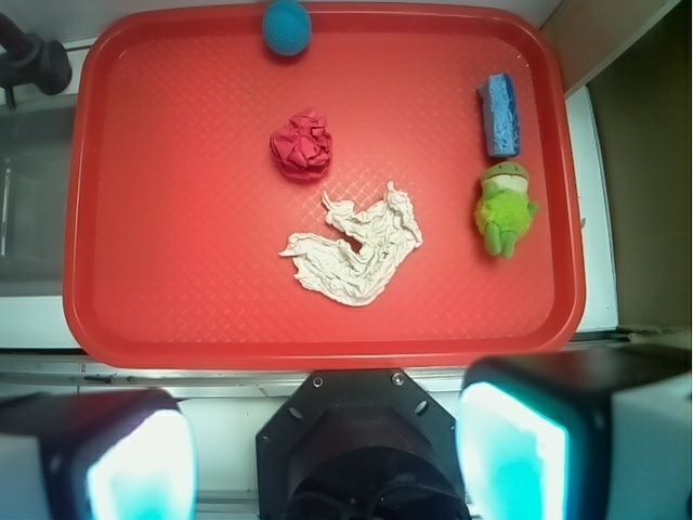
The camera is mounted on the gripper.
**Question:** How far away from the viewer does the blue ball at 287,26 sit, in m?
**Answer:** Roughly 0.300 metres

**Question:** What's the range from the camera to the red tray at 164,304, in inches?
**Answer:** Roughly 12.2 inches

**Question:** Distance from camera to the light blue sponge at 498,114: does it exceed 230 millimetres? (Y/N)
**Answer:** Y

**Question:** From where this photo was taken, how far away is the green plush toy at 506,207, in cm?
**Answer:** Roughly 28.9 centimetres

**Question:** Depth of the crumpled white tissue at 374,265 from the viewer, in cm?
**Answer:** Roughly 30.7 centimetres

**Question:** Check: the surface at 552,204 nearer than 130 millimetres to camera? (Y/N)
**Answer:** N

